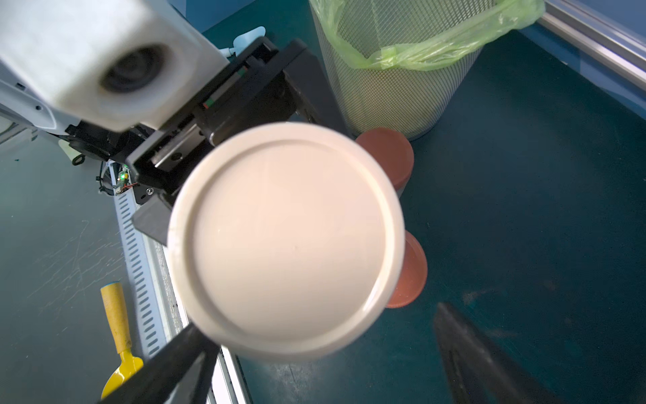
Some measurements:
Which is the far one, pixel x=497, y=279 or pixel x=101, y=205? Answer in a sentence.
Pixel x=101, y=205 is more distant.

Compute the depth of pixel x=500, y=227 in camera coordinates. Round it. Tell me briefly.
Depth: 34cm.

From this vantage point, how far off is pixel x=583, y=284? Round it. Tell me briefly.
About 31cm.

How far away does pixel x=318, y=269 sit from the point where this was shot? Round it. Answer in a sentence.
It's roughly 7cm from the lens.

Camera-to-pixel x=82, y=223 range? Round it. Tell me briefly.
Estimated at 47cm.

Range to pixel x=298, y=221? Round it. Tell me briefly.
About 7cm.

Please give distance of pixel x=298, y=221 from pixel x=583, y=284. Round it. Tell me briefly.
Roughly 44cm in a straight line.

